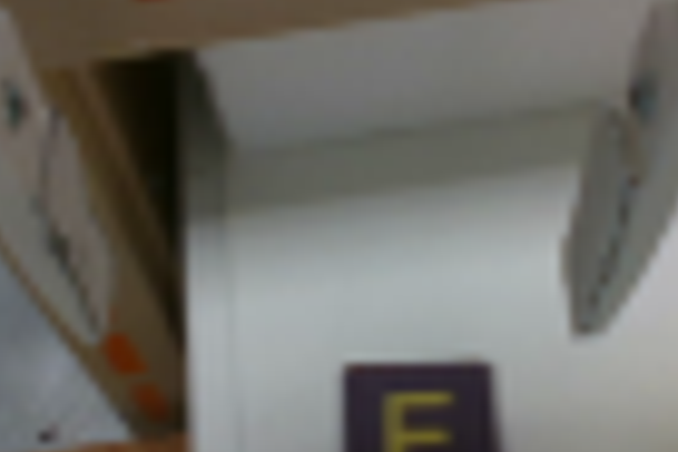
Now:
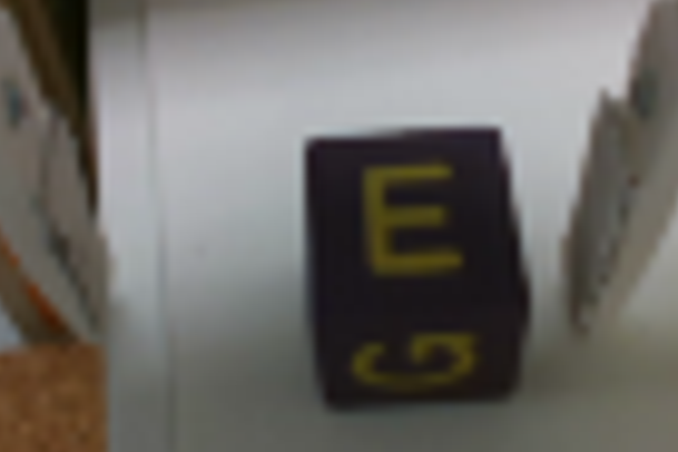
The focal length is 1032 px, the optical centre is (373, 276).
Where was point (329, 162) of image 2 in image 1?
[362, 385]
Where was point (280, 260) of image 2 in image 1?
[329, 430]
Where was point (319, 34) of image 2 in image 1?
[366, 228]
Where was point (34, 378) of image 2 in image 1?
out of view
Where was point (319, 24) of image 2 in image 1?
[366, 219]
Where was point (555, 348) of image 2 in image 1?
out of view
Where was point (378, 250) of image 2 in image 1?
out of view
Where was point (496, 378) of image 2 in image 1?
out of view
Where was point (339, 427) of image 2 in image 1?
out of view
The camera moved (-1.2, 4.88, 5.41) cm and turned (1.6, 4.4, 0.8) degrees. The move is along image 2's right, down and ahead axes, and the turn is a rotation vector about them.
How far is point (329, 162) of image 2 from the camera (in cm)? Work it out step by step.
In image 1: (362, 385)
Lens distortion: small
With the camera's turn undone = (362, 385) rotated by (-1.6, -4.4, -0.8) degrees = (284, 415)
Shift in y = 415 - 162 = 253 px
Pixels from centre = 415 - 276 = 139 px
Depth = (focal length · move down - pixels from centre · move ahead) / shift = (1032 · 4.88 - 139 · 5.41) / 253 = (5036.16 - 751.99) / 253 = 4284.17 / 253 = 16.9 cm
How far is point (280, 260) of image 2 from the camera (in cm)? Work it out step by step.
In image 1: (329, 430)
Lens distortion: small
With the camera's turn undone = (329, 430) rotated by (-1.6, -4.4, -0.8) degrees = (251, 462)
Shift in y = 462 - 260 = 202 px
Pixels from centre = 462 - 276 = 186 px
Depth = (focal length · move down - pixels from centre · move ahead) / shift = (1032 · 4.88 - 186 · 5.41) / 202 = (5036.16 - 1006.26) / 202 = 4029.9 / 202 = 19.9 cm
